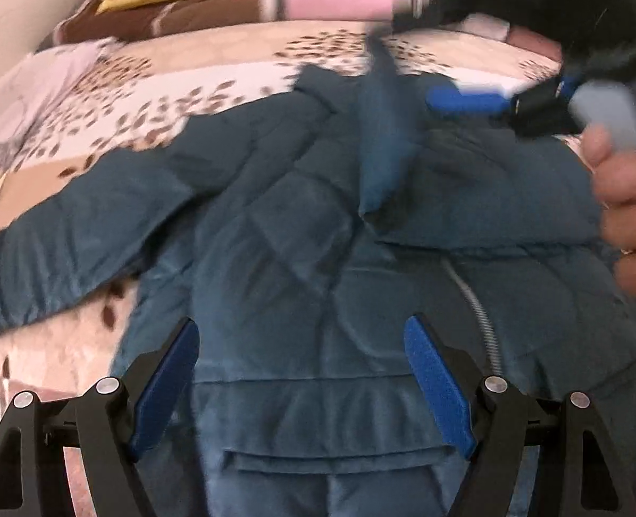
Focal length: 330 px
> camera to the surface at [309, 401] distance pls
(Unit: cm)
17.7
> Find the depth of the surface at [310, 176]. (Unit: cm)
30.7
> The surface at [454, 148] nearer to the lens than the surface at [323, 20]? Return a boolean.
True
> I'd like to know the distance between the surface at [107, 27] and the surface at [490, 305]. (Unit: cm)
108.5
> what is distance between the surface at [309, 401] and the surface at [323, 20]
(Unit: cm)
88.7
